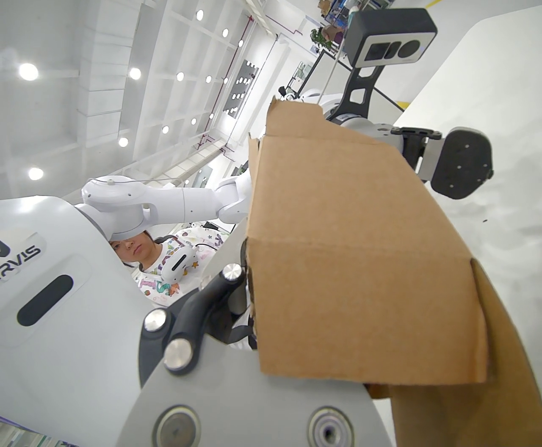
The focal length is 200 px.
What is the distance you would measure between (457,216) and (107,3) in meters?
5.550

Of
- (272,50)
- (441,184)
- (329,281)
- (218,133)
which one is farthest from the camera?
(218,133)

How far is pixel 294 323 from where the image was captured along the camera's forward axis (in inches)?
2.21

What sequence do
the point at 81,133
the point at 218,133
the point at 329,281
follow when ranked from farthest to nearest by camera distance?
the point at 218,133 > the point at 81,133 > the point at 329,281

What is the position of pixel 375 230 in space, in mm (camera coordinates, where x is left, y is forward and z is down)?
(-40, 73, 7)

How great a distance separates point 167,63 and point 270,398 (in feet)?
20.276

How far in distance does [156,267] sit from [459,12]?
9.023ft

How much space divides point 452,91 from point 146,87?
225.58 inches

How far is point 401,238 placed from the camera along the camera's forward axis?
71 millimetres

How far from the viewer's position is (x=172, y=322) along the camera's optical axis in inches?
2.71

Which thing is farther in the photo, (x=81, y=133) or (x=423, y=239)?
(x=81, y=133)

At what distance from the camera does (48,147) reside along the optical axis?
12.154ft

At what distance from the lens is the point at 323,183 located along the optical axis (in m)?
0.093

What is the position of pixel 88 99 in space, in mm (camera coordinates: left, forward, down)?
(3661, 3856, -2302)

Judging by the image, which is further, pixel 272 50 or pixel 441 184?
pixel 272 50

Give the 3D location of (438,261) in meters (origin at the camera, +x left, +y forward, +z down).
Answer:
(-0.058, 0.064, 0.017)

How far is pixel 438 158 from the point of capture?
16.9cm

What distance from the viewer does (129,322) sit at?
0.299 m

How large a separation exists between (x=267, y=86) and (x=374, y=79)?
21.801 ft

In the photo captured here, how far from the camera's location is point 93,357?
0.241 metres

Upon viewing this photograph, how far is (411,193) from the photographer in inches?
3.42

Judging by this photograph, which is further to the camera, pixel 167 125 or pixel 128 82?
pixel 167 125

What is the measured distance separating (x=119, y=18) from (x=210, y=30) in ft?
7.173
